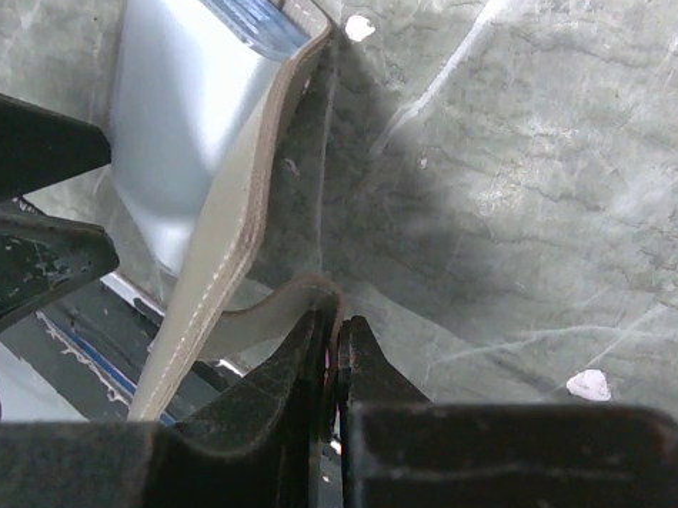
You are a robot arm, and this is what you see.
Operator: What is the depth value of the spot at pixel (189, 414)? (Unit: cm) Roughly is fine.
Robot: Measured from the camera, the spot at pixel (189, 414) is 26 centimeters away.
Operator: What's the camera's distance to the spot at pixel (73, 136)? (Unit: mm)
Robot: The spot at pixel (73, 136) lies at roughly 205 millimeters from the camera.
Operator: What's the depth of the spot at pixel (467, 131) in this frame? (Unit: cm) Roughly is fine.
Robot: The spot at pixel (467, 131) lies at roughly 13 centimeters from the camera.
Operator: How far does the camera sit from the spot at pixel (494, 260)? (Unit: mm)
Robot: The range from the camera to the spot at pixel (494, 260) is 140 millimeters.
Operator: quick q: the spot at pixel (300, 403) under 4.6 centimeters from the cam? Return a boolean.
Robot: false
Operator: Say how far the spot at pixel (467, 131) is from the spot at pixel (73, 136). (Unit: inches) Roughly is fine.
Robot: The estimated distance from the spot at pixel (73, 136) to the spot at pixel (467, 131) is 6 inches.
